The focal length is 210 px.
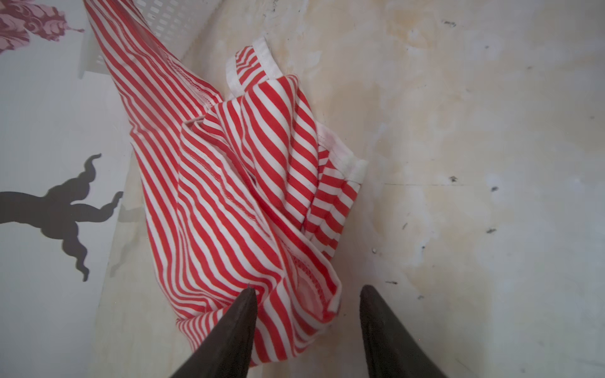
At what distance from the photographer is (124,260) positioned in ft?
1.296

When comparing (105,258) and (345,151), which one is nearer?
(345,151)

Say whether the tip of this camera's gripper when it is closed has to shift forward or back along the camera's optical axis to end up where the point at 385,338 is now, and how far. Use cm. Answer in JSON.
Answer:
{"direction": "back", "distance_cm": 2.7}

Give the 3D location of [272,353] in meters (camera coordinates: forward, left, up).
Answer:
(0.100, 0.015, -0.075)

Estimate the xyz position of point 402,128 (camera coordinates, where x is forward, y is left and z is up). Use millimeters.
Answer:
(124, -58, 30)

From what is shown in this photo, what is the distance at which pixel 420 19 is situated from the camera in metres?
0.127

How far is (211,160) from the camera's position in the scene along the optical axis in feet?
0.517

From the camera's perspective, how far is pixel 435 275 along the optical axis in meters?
0.104

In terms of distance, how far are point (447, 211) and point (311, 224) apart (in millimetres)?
73

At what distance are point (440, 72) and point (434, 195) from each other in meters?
0.064

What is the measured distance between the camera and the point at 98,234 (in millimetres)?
473

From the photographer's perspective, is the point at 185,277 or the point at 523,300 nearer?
the point at 523,300

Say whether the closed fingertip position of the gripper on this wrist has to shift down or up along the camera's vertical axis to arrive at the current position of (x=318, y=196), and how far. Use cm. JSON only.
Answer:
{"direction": "up", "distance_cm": 4.3}

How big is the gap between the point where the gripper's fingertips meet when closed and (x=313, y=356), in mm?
69

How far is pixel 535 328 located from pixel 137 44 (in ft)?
0.990

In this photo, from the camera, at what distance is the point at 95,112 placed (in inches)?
17.98

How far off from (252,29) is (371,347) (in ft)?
0.936

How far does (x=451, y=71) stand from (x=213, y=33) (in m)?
0.313

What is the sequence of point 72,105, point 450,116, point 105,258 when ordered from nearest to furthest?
point 450,116 → point 72,105 → point 105,258

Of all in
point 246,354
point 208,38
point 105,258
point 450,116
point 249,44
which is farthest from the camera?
point 105,258

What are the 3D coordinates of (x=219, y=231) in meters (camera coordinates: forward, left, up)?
(0.137, 0.055, -0.029)

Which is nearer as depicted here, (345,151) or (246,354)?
(246,354)

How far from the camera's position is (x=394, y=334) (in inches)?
2.61

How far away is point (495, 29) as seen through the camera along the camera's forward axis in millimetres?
104

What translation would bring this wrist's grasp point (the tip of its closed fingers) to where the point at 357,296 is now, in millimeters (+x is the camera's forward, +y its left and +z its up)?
(32, -33, -12)

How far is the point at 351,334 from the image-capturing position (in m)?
0.125

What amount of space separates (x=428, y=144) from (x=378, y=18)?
92mm
